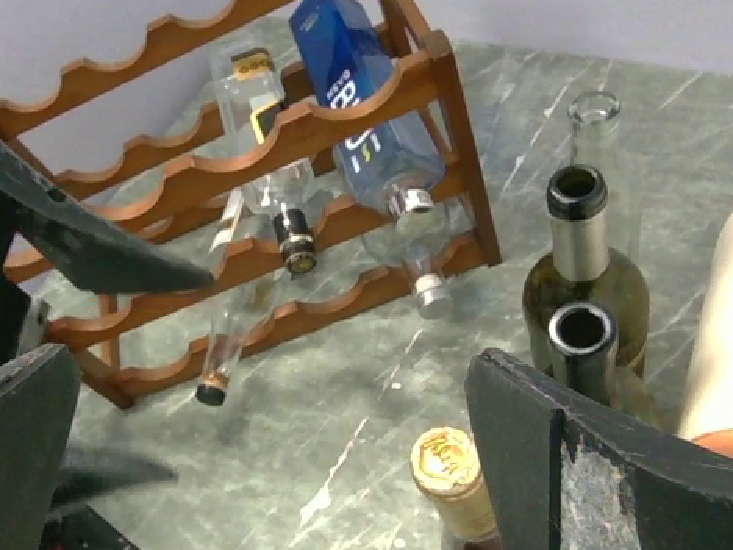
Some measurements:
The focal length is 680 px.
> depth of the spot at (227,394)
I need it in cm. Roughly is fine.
Roughly 69 cm from the viewpoint.
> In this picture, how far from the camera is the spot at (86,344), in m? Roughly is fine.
I'd estimate 0.62 m.
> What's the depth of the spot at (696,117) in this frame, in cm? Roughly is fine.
About 72 cm.
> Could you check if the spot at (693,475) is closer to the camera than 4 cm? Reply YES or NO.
NO
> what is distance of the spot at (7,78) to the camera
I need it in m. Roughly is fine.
It's about 0.77 m away.
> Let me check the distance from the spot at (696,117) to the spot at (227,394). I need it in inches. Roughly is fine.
About 22 in apart.
